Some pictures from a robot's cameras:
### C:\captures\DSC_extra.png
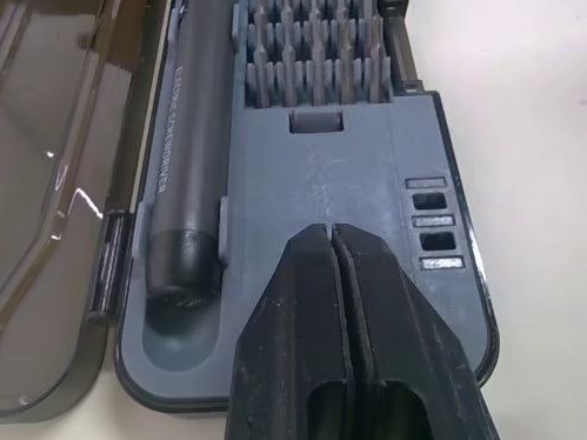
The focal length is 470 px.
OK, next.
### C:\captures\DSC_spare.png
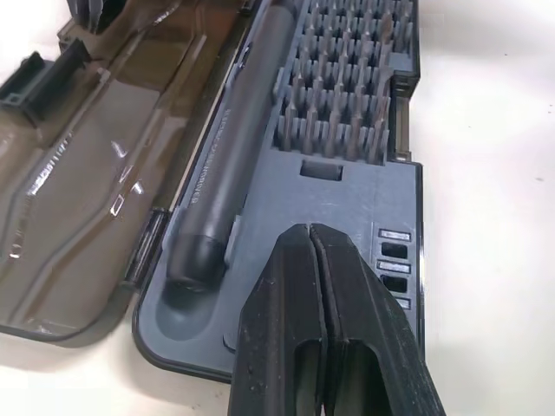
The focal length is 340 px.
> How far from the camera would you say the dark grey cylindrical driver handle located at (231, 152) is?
Approximately 115mm.
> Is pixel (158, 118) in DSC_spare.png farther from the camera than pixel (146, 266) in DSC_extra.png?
Yes.
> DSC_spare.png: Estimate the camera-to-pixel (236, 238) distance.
Approximately 104mm.
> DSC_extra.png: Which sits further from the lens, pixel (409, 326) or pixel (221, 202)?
Pixel (221, 202).
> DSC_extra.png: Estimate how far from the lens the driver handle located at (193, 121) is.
Approximately 116mm.
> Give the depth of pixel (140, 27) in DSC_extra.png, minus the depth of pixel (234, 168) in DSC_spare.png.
47mm.
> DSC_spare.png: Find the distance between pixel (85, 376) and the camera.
Approximately 101mm.
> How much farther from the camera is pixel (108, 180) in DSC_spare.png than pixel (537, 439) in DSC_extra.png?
37mm.
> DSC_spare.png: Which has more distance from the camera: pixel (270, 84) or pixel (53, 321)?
Pixel (270, 84).
